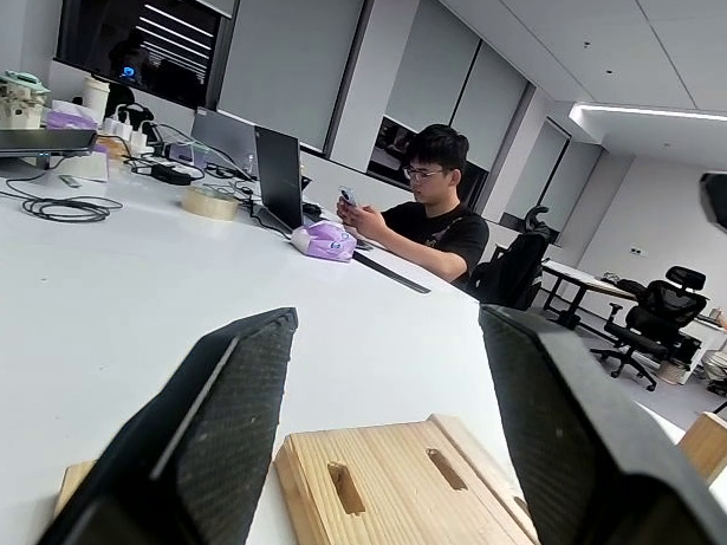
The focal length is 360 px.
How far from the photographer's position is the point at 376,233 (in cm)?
113.9

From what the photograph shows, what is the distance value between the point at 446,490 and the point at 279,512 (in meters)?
0.113

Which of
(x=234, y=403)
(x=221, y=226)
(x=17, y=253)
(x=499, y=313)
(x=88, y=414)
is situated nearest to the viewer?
(x=234, y=403)

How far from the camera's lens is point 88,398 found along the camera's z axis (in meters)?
0.244

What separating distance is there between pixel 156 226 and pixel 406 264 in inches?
25.34

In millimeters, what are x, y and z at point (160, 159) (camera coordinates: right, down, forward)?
(-681, -378, 1262)

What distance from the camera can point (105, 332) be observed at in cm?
31.8

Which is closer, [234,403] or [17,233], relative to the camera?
[234,403]

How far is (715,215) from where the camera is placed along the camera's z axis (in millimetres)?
183

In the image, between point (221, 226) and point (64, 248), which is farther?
point (221, 226)

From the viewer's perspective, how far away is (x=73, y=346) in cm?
28.9

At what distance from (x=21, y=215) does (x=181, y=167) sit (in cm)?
77.8

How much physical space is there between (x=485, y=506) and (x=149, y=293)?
38.8 centimetres

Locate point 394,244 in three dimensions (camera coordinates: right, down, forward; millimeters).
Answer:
(97, -88, 1119)

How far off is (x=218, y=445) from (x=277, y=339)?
32 millimetres

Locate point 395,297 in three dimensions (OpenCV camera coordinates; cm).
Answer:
(6.4, 5.0, 71.0)

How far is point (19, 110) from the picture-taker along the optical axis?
819 mm

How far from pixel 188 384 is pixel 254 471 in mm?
28

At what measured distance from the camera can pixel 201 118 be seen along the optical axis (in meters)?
1.492

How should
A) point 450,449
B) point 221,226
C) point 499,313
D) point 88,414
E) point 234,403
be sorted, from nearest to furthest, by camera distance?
point 234,403 → point 499,313 → point 88,414 → point 450,449 → point 221,226

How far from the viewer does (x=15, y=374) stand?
24.5 cm

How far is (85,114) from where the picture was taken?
1.105 m
